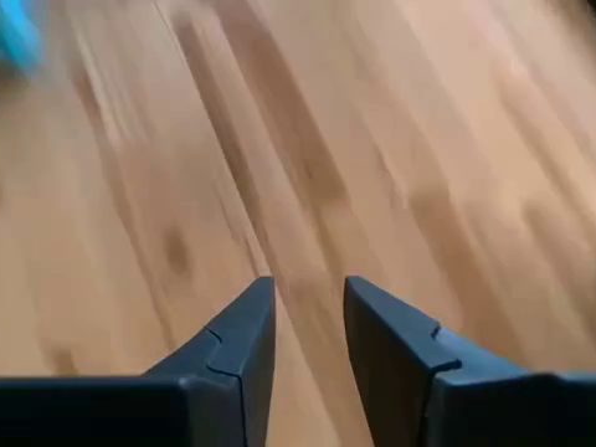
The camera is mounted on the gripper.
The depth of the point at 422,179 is 36.1 centimetres.
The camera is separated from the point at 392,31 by 40.2 centimetres.
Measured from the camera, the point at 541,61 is 40.8 centimetres away.
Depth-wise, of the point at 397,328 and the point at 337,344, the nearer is the point at 397,328.
